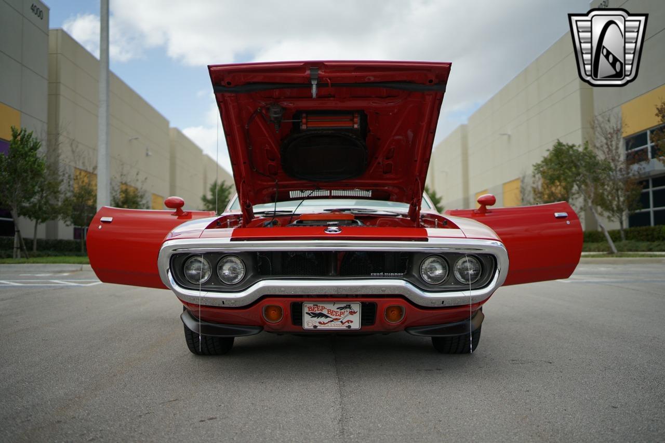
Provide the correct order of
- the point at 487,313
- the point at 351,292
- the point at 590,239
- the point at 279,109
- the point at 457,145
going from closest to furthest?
1. the point at 351,292
2. the point at 279,109
3. the point at 487,313
4. the point at 590,239
5. the point at 457,145

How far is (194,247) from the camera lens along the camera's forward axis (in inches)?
108

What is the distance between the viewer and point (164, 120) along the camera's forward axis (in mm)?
42688

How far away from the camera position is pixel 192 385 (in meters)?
2.67

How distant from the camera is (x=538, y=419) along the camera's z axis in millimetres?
2168

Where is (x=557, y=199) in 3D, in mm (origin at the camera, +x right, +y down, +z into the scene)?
(10213, -992, 22047)

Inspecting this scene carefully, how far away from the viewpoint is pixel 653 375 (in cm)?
282

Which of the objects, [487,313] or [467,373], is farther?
[487,313]

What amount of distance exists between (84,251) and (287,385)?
21335 millimetres

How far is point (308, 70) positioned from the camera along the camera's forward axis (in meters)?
3.03

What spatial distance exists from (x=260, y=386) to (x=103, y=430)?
2.74 feet

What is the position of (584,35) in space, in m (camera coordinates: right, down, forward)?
(8.86, -6.55, 17.08)

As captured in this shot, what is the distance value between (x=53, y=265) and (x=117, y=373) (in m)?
11.7

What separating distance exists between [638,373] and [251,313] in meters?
2.31

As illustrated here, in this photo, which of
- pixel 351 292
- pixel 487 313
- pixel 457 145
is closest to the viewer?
pixel 351 292

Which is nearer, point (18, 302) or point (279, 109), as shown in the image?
point (279, 109)

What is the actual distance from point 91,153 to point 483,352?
2710 cm

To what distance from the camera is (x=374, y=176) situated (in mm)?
4188

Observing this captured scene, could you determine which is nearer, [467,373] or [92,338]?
[467,373]

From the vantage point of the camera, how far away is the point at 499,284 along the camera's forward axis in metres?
2.83

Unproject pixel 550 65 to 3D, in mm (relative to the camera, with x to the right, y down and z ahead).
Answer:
(13291, -9536, 29578)

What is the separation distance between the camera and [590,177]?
1864 cm

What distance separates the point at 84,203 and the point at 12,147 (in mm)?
4456
